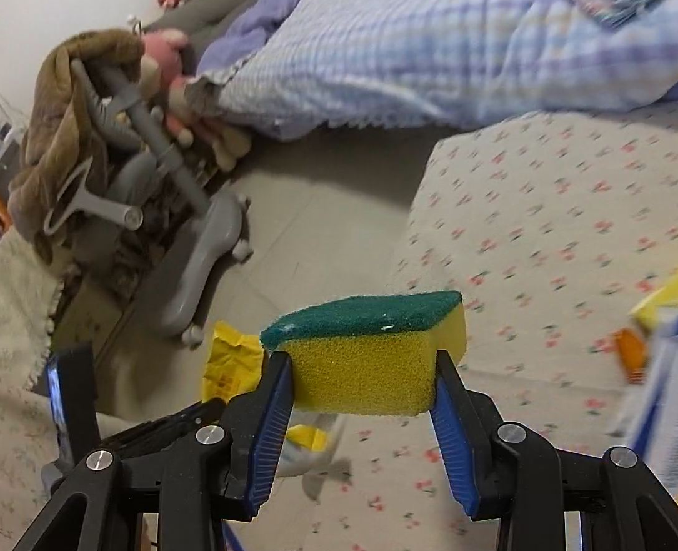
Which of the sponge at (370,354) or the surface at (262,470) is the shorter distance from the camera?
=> Between the sponge at (370,354) and the surface at (262,470), the one more in the foreground is the surface at (262,470).
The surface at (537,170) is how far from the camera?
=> The camera sees the surface at (537,170) at a depth of 0.354 m.
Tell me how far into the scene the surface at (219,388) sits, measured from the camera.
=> Relative to the camera, the surface at (219,388) sits at a depth of 0.331 m.
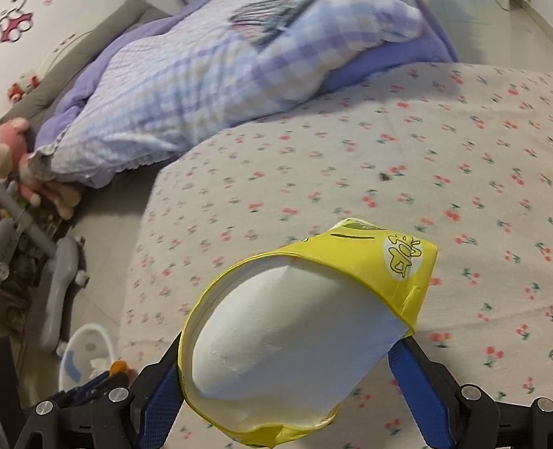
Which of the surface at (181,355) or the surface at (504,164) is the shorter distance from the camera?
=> Between the surface at (181,355) and the surface at (504,164), the one more in the foreground is the surface at (181,355).
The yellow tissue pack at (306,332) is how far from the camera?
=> The camera sees the yellow tissue pack at (306,332) at a depth of 0.089 m.
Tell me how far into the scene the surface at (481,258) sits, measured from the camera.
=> Relative to the camera, the surface at (481,258) sits at a depth of 0.180 m.
